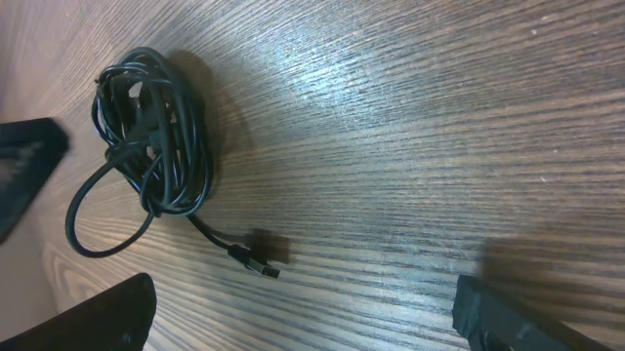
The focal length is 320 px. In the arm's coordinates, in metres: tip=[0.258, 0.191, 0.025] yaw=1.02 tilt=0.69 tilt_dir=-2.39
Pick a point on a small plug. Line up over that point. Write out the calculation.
Small plug: pixel (255, 263)
Where the gripper would land: (370, 244)
Error right in the picture ≈ -0.065 m
Error up in the picture ≈ -0.032 m
Picture right, in the arm's axes = (cos(yaw), sin(yaw)) = (cos(1.02), sin(1.02)) = (0.523, 0.852)
Picture up, in the arm's axes = (-sin(yaw), cos(yaw)) = (-0.852, 0.523)
Move = error right × picture right + error up × picture up = -0.065 × (0.523, 0.852) + (-0.032) × (-0.852, 0.523) = (-0.007, -0.072) m
Target = tip + move = (0.258, 0.191) + (-0.007, -0.072) = (0.251, 0.119) m
Length of the move = √((-0.007)² + (-0.072)²) = 0.072 m
Already lined up (within 0.02 m)? 0.072 ≥ 0.02, so no
